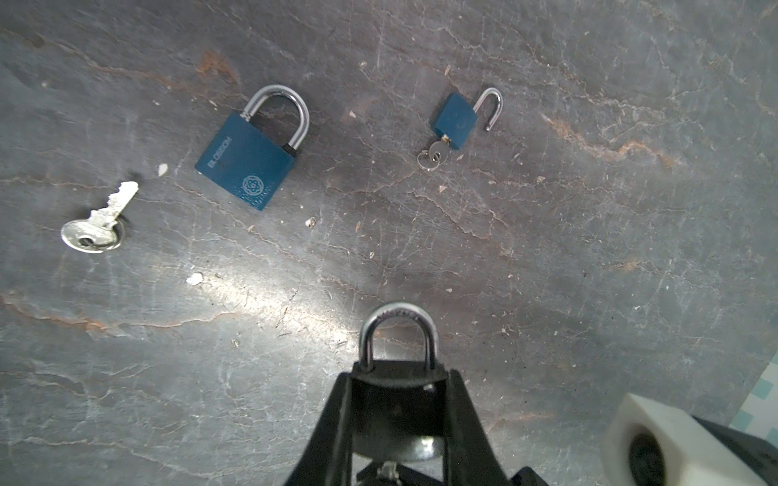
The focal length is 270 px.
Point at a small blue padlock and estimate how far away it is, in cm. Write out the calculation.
Pixel: (244, 163)
Opposite edges: (226, 190), (294, 91)
Size in the image = sqrt((294 - 226)^2 + (190 - 91)^2) = 120 px
Actual size: about 6.2 cm
Depth = focal length * actual size / size in the image = 270 * 6.2 / 120 = 13.9 cm
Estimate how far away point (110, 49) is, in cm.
13.0
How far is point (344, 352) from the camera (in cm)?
20.1
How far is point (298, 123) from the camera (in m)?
0.161
